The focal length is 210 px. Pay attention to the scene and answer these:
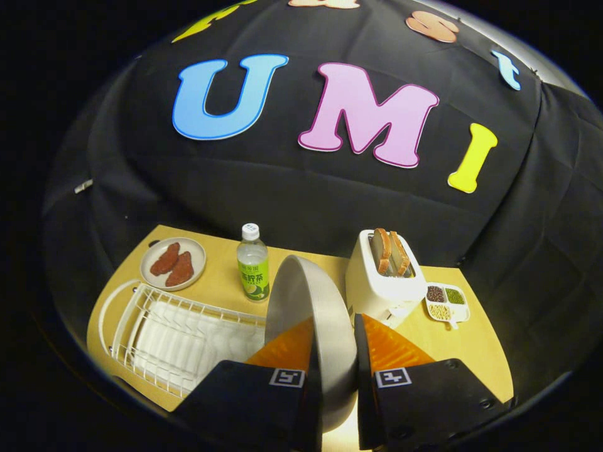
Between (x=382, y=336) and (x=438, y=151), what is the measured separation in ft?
2.018

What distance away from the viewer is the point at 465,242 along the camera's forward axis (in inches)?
27.32

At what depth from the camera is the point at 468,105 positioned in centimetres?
36.3

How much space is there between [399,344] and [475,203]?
0.803m

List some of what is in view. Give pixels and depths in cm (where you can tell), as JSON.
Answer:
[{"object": "small divided tray", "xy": [448, 302], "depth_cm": 42.8}, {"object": "plate", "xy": [307, 295]}, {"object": "small dish", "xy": [173, 263], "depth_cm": 45.5}, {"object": "tabletop", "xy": [469, 351], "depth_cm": 28.3}, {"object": "white toaster", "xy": [376, 289], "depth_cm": 31.6}, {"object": "clear bottle", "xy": [253, 263]}]

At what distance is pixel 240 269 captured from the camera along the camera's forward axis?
1.224ft

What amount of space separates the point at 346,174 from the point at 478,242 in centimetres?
80.5

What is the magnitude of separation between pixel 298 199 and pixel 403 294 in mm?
398

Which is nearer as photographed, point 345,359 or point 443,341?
point 345,359

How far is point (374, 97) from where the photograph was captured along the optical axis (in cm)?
39.9

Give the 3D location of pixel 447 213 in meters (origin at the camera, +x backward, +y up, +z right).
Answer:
(-0.602, 0.060, 0.516)

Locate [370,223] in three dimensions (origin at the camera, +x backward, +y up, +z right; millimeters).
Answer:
(-625, 11, 218)

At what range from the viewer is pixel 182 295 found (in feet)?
1.292

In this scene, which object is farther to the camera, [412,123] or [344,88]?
[412,123]

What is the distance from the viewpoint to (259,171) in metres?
0.534

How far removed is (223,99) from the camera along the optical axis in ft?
1.338

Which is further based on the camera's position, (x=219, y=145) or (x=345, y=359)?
(x=219, y=145)

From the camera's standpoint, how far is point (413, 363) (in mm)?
63
